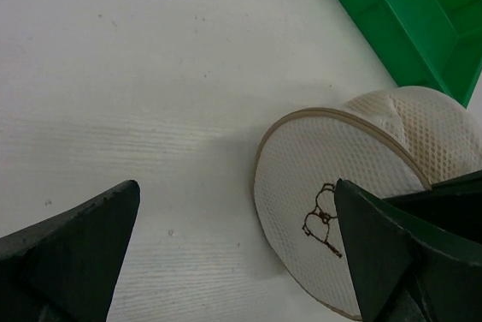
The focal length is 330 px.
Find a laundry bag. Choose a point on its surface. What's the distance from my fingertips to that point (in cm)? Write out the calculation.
Where the fingertips would meet: pixel (240, 183), depth ≈ 14.8 cm
Laundry bag: pixel (396, 142), depth ≈ 21.1 cm
Ahead = object depth − fingertip depth = 21.1 − 14.8 = 6.3 cm
Right of the fingertips ≈ 9.6 cm
Down from the fingertips ≈ -1.6 cm
Straight-line distance = √(ahead² + right² + down²) = √(6.3² + 9.6² + (-1.6)²) = 11.6 cm
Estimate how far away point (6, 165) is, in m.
0.226
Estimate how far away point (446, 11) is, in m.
0.579
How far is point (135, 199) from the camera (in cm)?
14.2
